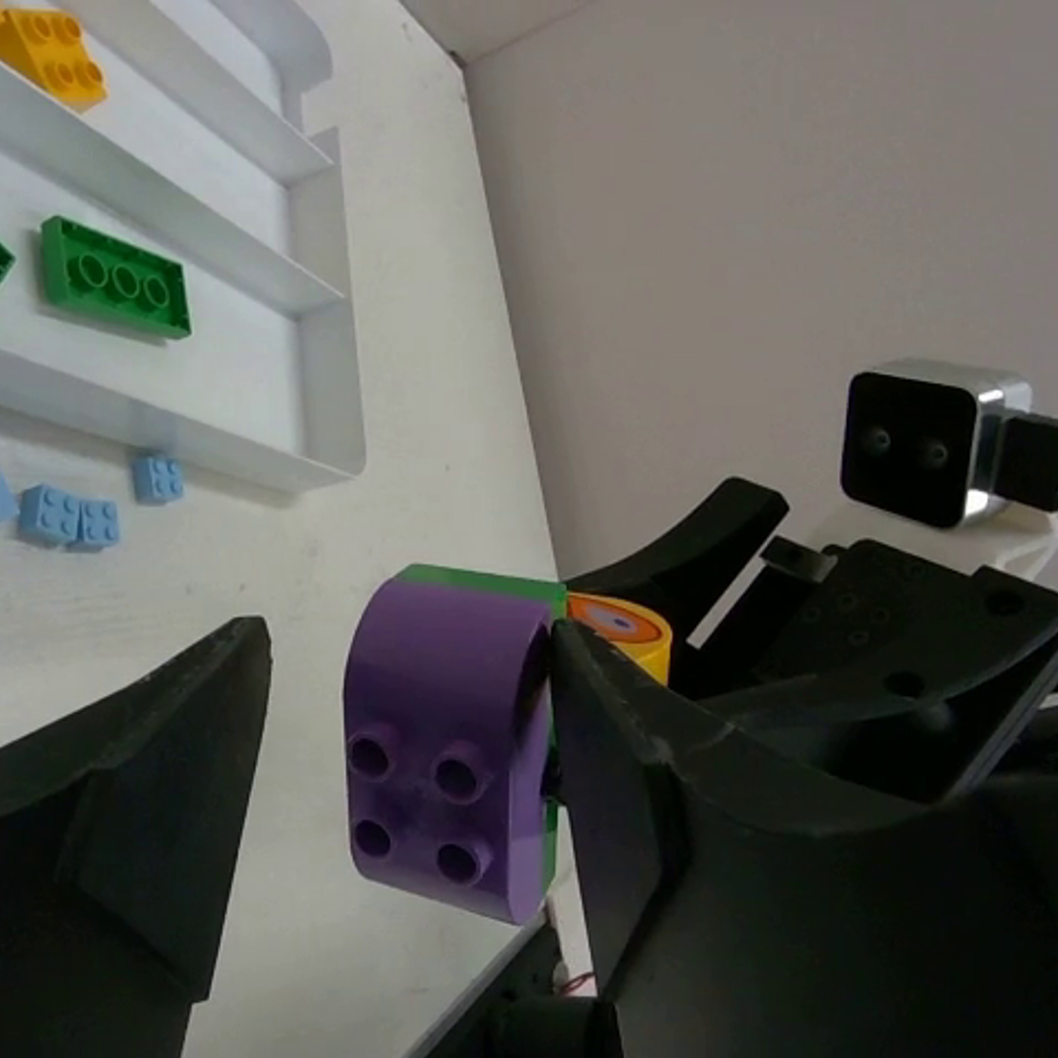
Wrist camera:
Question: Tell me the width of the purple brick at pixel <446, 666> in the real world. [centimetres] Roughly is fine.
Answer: 3 cm, roughly.

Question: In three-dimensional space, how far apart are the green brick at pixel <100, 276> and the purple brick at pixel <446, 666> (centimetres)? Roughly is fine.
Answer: That's roughly 25 cm.

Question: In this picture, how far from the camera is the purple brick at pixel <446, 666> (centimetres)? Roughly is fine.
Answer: I'd say 14 cm.

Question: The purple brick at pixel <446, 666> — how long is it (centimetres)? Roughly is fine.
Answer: I make the purple brick at pixel <446, 666> about 6 cm.

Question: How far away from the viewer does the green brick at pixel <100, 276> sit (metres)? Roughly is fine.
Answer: Depth: 0.32 m.

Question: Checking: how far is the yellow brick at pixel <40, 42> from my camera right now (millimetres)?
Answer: The yellow brick at pixel <40, 42> sits about 305 mm away.

